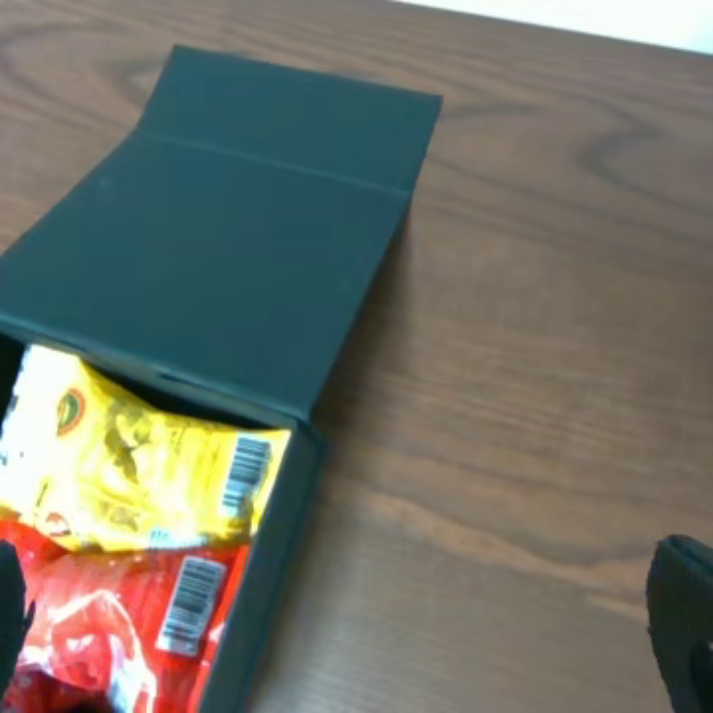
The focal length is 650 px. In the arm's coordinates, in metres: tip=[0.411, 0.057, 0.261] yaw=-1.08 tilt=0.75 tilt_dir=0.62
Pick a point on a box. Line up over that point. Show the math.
Box: at (189, 274)
Where the gripper would land: (390, 571)
Gap right in the picture ≈ -0.105 m
Gap up in the picture ≈ 0.154 m
Picture right, in the arm's axes = (cos(yaw), sin(yaw)) = (cos(-1.08), sin(-1.08)) = (0.471, -0.882)
Picture up, in the arm's axes = (-sin(yaw), cos(yaw)) = (0.882, 0.471)
Move = gap right · picture right + gap up · picture up = -0.105 · (0.471, -0.882) + 0.154 · (0.882, 0.471) = (0.086, 0.165) m
New position = tip + move = (0.411, 0.057) + (0.086, 0.165) = (0.497, 0.222) m
Distance to move = √(0.086² + 0.165²) = 0.186 m
Lined up before moving (within 0.02 m)? 0.186 ≥ 0.02, so no
